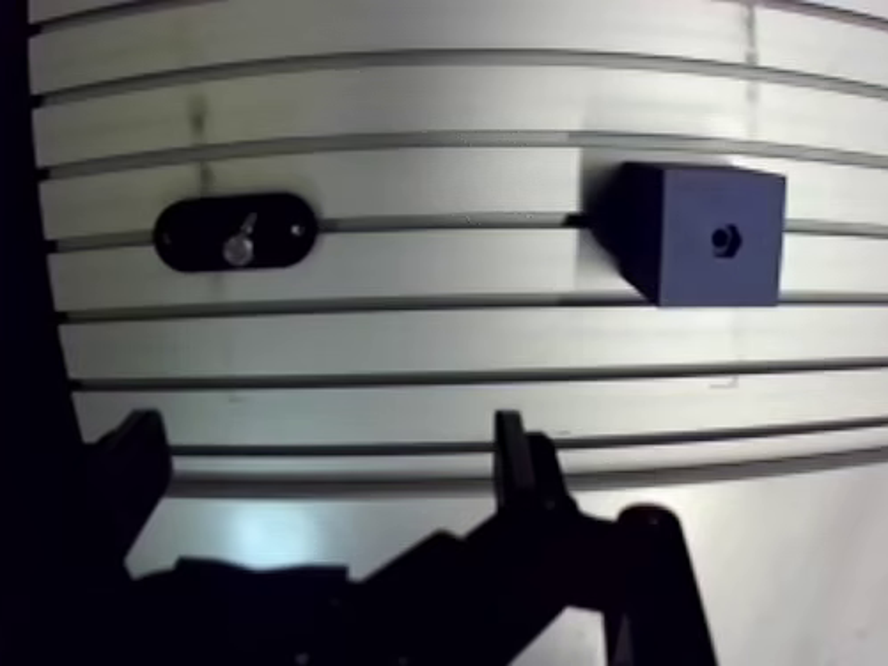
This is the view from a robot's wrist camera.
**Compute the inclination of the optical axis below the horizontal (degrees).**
About 74 deg

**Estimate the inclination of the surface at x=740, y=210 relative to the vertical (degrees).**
About 88 deg

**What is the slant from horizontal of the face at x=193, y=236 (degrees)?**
About 7 deg

